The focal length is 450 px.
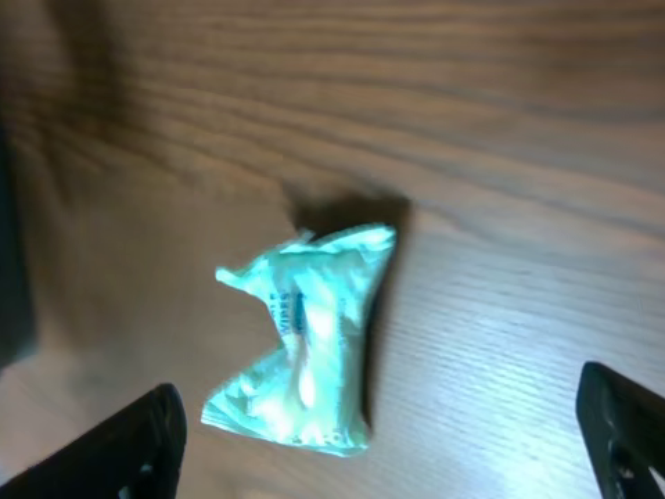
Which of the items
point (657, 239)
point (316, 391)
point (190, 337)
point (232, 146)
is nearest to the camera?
point (657, 239)

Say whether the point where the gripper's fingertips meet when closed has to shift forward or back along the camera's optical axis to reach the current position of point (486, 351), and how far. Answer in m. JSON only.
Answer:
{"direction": "forward", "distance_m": 0.098}

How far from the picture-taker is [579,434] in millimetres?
82

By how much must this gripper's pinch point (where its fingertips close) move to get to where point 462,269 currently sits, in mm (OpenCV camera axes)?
(49, -26, 96)

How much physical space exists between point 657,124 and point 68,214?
38.7 centimetres

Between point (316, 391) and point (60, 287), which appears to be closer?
point (316, 391)

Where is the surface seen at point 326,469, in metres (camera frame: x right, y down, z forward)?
(-0.003, 0.131, 0.269)

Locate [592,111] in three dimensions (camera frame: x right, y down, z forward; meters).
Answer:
(0.090, -0.048, 0.149)

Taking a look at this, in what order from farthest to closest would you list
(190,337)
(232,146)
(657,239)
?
(190,337), (232,146), (657,239)

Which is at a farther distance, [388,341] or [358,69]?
[388,341]

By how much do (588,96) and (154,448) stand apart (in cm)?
16.3

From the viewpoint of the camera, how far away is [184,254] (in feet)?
0.971

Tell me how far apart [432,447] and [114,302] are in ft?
0.871

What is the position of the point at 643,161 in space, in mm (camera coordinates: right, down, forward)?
(105, -30, 143)

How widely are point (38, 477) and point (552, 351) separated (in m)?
0.172

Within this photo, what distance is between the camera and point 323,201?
0.734ft

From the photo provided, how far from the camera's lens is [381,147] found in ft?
0.651

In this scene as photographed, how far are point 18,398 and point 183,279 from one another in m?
0.370

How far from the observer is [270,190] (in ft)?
0.791

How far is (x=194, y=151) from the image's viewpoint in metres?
0.267

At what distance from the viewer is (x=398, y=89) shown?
0.187 metres

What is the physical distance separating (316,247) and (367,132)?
0.185ft

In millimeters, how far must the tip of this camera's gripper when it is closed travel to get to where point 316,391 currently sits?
118

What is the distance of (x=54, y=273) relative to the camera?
40.4 cm

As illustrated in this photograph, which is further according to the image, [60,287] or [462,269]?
[60,287]

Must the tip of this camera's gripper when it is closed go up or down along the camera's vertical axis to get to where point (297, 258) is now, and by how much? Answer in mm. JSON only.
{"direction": "up", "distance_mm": 31}

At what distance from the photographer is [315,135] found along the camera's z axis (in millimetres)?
217
